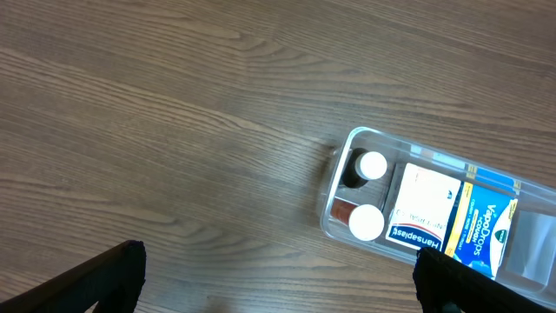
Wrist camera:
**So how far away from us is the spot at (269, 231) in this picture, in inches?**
~15.8 inches

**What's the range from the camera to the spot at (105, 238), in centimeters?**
~38.5 centimeters

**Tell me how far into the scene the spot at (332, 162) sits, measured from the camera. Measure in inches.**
~16.3 inches

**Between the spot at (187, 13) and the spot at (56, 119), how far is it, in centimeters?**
~23.8 centimeters

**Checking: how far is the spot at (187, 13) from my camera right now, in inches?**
~16.2 inches

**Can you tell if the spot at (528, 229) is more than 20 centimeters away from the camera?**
Yes

